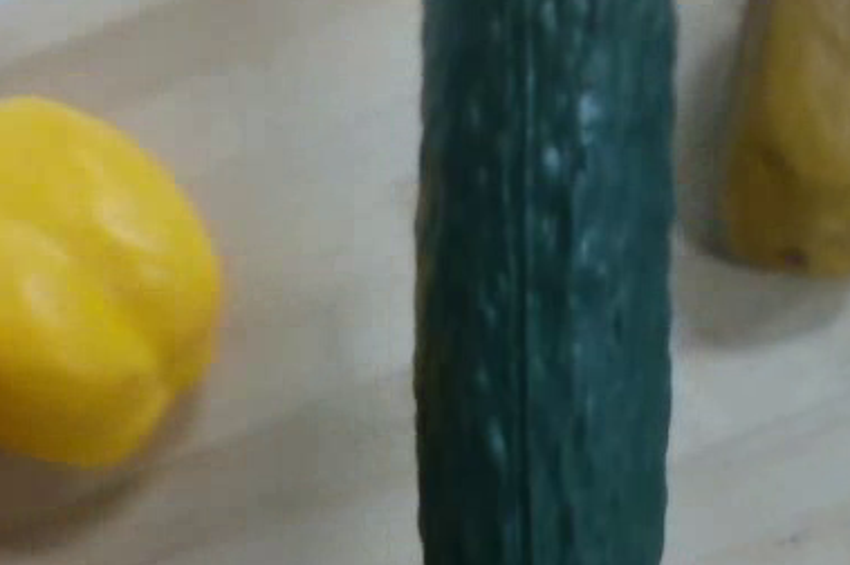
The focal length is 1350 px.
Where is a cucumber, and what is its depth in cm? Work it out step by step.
Pixel: (546, 200)
Edge pixels: (418, 424), (667, 427)
Apparent span = sqrt((667 - 418)**2 + (427 - 424)**2) = 249 px
Real span ~ 2.9 cm
Depth = focal length * real span / apparent span = 1350 * 2.9 / 249 = 15.7 cm
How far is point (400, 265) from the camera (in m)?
0.344
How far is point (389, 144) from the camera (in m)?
0.348
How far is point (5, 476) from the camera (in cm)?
34.1
